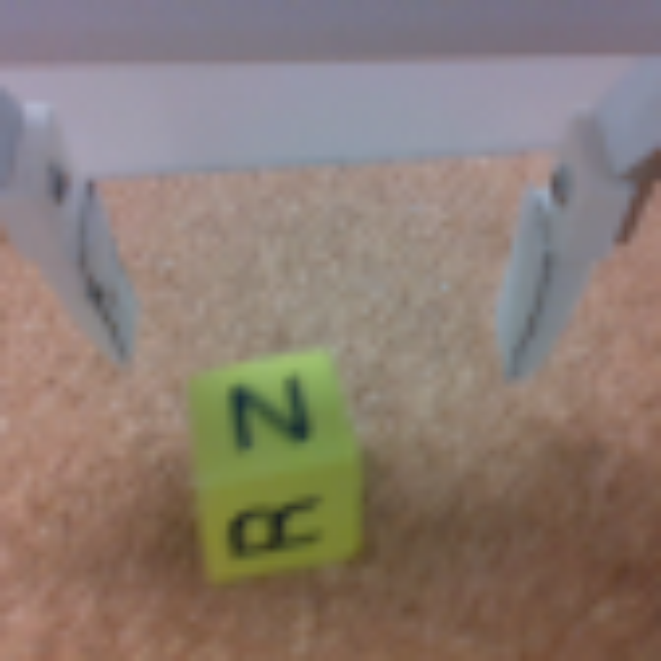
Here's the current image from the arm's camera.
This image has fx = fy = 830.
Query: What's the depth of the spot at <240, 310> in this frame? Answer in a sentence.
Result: I'd estimate 259 millimetres.
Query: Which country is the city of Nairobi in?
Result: Kenya
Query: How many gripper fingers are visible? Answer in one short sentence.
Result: There are two gripper fingers visible.
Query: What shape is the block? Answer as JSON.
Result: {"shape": "cube"}
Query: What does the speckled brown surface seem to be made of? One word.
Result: Cork
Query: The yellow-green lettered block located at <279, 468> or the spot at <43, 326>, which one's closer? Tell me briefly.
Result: The yellow-green lettered block located at <279, 468>, it seems.
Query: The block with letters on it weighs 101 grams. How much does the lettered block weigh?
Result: 101 grams
